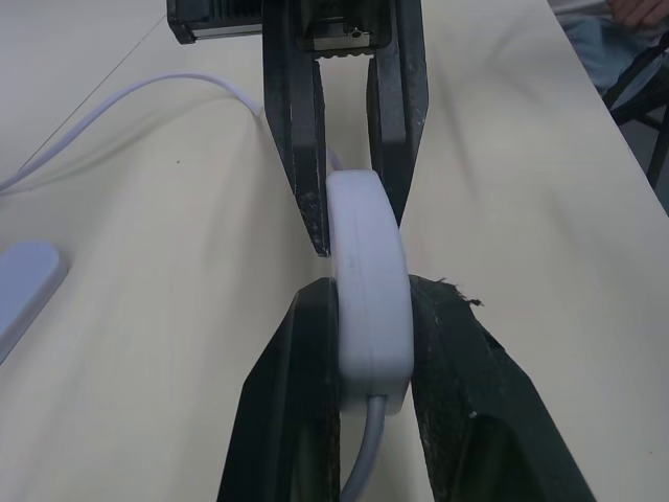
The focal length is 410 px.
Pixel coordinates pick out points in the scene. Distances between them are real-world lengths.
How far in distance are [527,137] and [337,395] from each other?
23.0 centimetres

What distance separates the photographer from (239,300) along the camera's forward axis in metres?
0.19

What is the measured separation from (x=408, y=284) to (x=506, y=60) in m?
0.29

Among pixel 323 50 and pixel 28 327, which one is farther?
pixel 28 327

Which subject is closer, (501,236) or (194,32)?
(194,32)

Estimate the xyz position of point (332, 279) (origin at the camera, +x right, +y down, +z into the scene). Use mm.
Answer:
(0, 5, 85)

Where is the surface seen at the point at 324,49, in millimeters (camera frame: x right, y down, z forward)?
(-3, -62, 125)

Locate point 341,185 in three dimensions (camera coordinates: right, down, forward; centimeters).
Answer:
(0.2, -1.6, 9.8)

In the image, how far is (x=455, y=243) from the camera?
0.20 m

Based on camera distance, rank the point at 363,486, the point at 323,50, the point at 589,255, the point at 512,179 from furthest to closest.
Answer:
1. the point at 512,179
2. the point at 589,255
3. the point at 323,50
4. the point at 363,486

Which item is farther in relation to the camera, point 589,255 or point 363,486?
point 589,255

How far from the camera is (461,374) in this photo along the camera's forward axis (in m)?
0.06

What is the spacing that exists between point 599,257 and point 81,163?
1.016 ft

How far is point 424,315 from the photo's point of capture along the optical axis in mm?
72

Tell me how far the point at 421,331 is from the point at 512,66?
11.48 inches

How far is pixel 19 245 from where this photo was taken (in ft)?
0.69

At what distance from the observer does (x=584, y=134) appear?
240mm

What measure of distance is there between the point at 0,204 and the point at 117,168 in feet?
0.25

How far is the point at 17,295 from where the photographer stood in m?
0.19

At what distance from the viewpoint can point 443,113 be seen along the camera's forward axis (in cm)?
26.5

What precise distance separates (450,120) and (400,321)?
0.709 feet

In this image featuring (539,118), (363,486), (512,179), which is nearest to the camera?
(363,486)

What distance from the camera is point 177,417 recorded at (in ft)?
0.52
